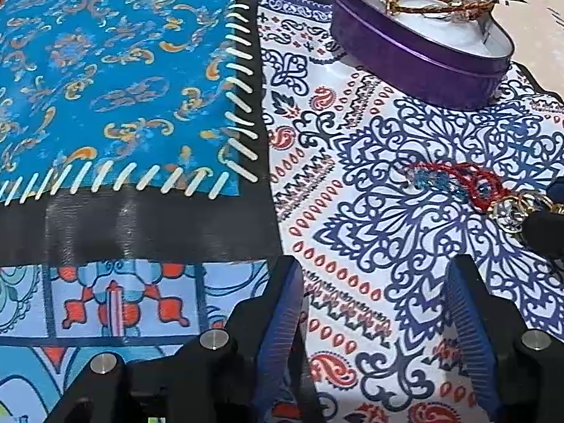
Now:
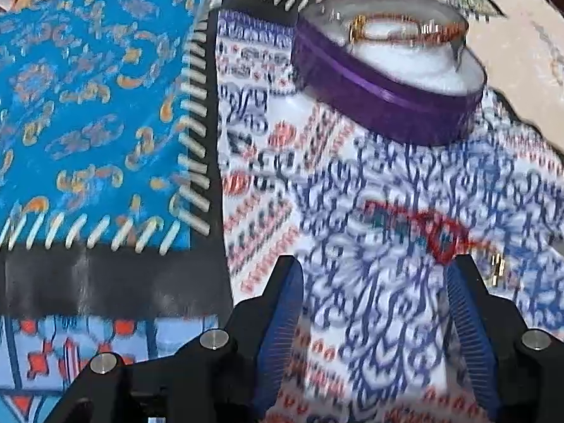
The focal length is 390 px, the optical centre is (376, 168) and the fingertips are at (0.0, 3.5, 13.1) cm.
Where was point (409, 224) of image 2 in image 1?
[448, 175]
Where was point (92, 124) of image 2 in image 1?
[136, 84]
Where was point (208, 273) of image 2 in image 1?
[257, 219]
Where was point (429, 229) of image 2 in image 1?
[467, 179]
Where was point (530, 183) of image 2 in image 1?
[555, 143]
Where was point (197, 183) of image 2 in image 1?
[246, 135]
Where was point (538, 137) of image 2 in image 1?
[560, 104]
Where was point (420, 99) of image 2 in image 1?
[455, 63]
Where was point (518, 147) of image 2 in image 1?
[543, 110]
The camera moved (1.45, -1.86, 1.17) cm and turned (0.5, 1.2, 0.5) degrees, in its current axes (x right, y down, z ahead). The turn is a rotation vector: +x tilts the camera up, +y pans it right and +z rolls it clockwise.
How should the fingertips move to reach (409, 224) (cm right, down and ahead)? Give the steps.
In image 1: (448, 175)
Lens distortion: small
Without the rotation = (448, 175) rotated by (-0.5, -1.2, -0.5) degrees = (440, 178)
Parallax in y = 178 - 224 = -46 px
Pixels from centre = 178 - 168 = 10 px
Depth = (focal length * move down - pixels from centre * move ahead) / parallax = (390 * (-1.86) - 10 * 1.17) / (-46) = (-725.4 - 11.7) / (-46) = -737.1 / (-46) = 16.0 cm
Right of the camera = (x - centre x) * depth / focal length = (409 - 376) * 16.0 / 390 = 1.4 cm
Down from the camera = (y - centre y) * depth / focal length = (224 - 168) * 16.0 / 390 = 2.3 cm
From the fingertips = (right, down, depth) - fingertips = (1.4, 2.3, 16.0) - (0.0, 3.5, 13.1) = (1.4, -1.2, 2.9) cm
Between the fingers? no
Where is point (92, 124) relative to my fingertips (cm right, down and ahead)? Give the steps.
In image 1: (136, 84)
Lens distortion: too large to triangulate
Depth: about 15.1 cm
Right of the camera: about -13.8 cm
Down from the camera: about -2.1 cm
From the fingertips = (right, down, depth) - fingertips = (-13.8, -2.1, 15.1) - (0.0, 3.5, 13.1) = (-13.8, -5.6, 2.0) cm
Between the fingers? no
